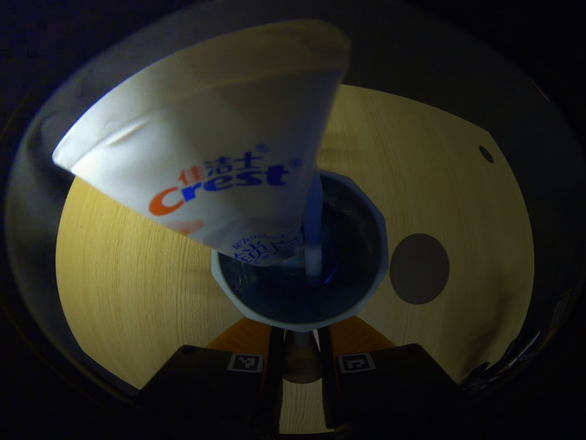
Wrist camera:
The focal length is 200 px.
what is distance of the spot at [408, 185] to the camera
26.7 centimeters
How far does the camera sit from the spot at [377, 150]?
28.6 centimeters
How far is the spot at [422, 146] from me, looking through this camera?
28.3 centimeters
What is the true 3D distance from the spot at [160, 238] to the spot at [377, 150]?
37.8 centimeters
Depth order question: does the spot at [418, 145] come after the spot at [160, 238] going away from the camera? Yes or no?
yes
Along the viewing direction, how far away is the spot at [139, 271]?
22.9 centimeters
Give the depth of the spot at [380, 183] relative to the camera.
27.1 centimeters
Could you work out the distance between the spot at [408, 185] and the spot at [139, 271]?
45.6 centimeters
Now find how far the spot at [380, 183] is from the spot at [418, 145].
13.7 centimeters
